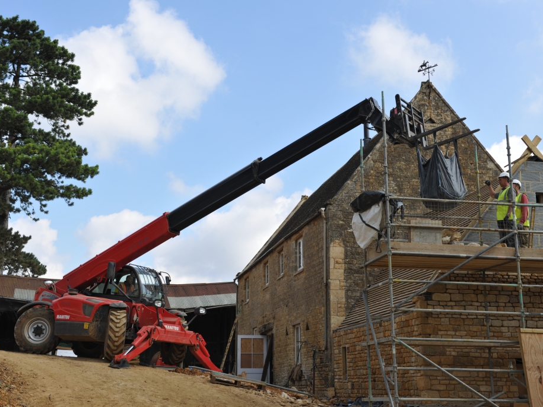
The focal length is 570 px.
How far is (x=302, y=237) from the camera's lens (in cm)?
1875

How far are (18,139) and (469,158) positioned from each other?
1965cm

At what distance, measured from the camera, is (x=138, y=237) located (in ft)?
42.6

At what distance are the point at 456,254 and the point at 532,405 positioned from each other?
2656 millimetres

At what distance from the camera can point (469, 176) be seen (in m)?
18.6

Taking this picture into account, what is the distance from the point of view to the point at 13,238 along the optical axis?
82.1 ft

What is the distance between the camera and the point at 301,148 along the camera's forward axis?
37.5 ft

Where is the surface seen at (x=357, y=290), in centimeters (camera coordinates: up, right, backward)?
(-250, 247, -1629)

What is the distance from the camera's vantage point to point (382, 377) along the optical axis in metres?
13.3

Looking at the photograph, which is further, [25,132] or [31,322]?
[25,132]

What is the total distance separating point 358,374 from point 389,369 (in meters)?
4.89

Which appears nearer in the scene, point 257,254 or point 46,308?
point 46,308

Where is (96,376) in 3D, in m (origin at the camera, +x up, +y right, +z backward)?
(-3.08, -3.12, -10.02)

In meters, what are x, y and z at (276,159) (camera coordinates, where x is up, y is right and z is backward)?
(0.91, 0.11, -11.63)

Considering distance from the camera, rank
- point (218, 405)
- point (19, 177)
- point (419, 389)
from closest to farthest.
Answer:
point (218, 405) < point (419, 389) < point (19, 177)

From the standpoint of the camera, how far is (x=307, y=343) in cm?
1721

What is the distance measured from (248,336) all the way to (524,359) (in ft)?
44.2

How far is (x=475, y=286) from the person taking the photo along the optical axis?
12.4 meters

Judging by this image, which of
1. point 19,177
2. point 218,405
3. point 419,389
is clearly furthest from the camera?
point 19,177

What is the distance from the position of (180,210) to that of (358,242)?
13.6ft

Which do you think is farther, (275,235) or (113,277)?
(275,235)

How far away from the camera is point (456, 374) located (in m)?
11.7

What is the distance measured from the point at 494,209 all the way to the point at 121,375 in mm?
9461
